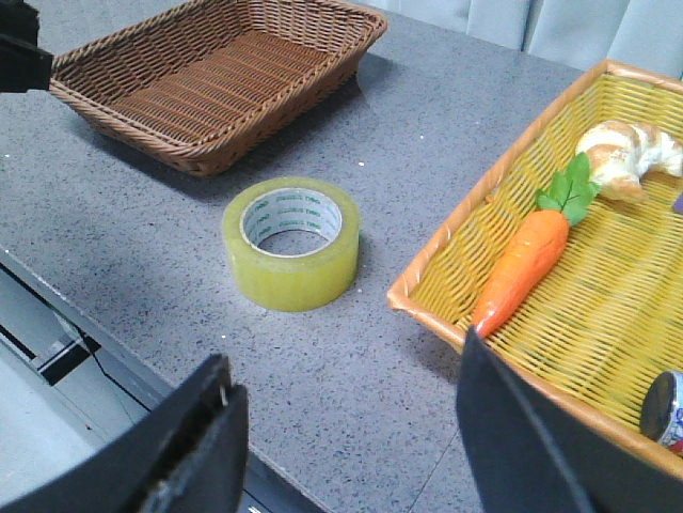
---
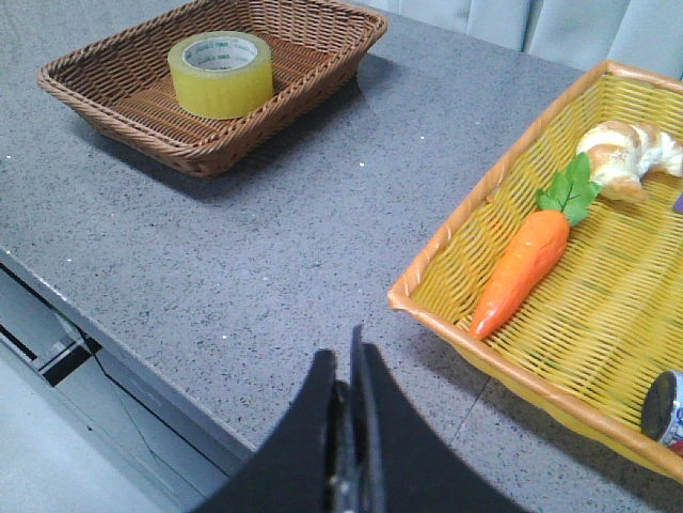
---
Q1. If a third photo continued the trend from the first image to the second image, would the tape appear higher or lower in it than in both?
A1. higher

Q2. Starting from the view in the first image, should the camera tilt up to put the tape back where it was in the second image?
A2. no

